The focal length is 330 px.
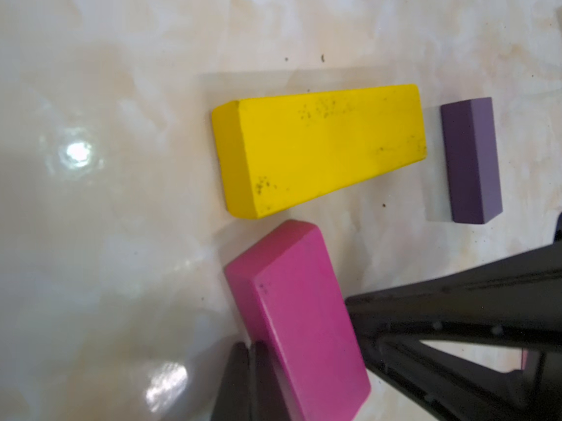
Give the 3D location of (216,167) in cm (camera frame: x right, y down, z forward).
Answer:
(-1.9, -1.2, 9.4)

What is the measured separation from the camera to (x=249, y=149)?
0.083 m

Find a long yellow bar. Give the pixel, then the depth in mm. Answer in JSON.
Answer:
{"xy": [319, 150], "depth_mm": 100}

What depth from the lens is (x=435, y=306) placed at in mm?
110

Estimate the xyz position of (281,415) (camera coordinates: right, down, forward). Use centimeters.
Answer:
(0.0, 3.9, 7.3)

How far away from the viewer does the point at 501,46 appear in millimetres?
237

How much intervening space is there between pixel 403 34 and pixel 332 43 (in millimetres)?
53

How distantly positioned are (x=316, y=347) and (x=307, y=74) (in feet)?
0.277

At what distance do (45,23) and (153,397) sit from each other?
0.087 meters

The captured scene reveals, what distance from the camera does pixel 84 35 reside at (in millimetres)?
69

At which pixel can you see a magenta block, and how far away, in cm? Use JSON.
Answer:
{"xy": [297, 336], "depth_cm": 9.5}

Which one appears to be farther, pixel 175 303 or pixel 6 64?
pixel 175 303

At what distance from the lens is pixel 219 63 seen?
93 millimetres

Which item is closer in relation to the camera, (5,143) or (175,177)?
(5,143)

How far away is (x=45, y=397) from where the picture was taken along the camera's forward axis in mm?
70

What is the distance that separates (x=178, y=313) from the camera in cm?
8.9

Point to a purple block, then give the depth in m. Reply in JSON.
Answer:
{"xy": [469, 160], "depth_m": 0.176}

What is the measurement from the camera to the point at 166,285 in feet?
0.282

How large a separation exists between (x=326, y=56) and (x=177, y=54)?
0.201ft

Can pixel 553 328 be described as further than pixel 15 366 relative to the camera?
Yes
